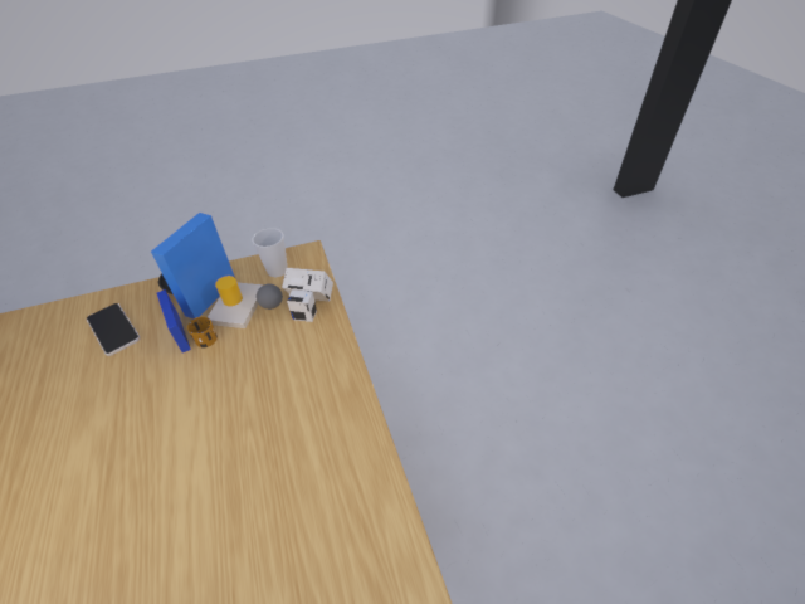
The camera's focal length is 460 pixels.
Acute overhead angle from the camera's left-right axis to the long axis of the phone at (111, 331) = 48 degrees
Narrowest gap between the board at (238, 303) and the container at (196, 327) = 1.8 centimetres
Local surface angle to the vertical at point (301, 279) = 62 degrees
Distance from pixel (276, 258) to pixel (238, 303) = 13.3 centimetres
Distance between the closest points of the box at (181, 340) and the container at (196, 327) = 1.1 centimetres
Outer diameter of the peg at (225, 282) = 4.4 centimetres
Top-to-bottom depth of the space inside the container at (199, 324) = 4.2 centimetres
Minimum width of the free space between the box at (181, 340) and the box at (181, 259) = 1.1 centimetres
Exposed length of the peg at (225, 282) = 5.2 centimetres
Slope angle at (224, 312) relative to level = 1 degree
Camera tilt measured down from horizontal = 46 degrees
